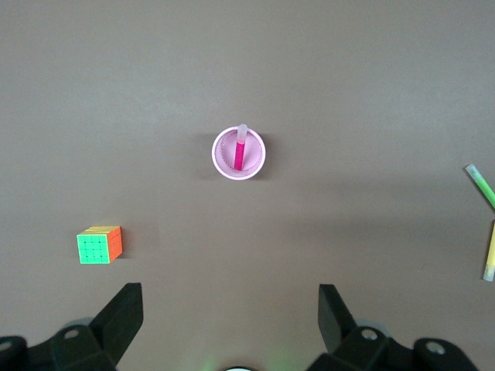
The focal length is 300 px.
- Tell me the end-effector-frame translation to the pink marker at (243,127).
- You'd move 0.1 centimetres left, 13.2 centimetres up and 33.4 centimetres forward.
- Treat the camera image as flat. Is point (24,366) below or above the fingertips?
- Point (24,366) appears below the fingertips in the camera image.
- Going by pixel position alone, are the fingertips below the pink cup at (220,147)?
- Yep.
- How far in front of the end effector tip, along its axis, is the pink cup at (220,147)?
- About 40.3 centimetres.
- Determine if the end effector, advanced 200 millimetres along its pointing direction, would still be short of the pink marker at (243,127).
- Yep.
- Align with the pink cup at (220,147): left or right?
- For the pink cup at (220,147), it's left.
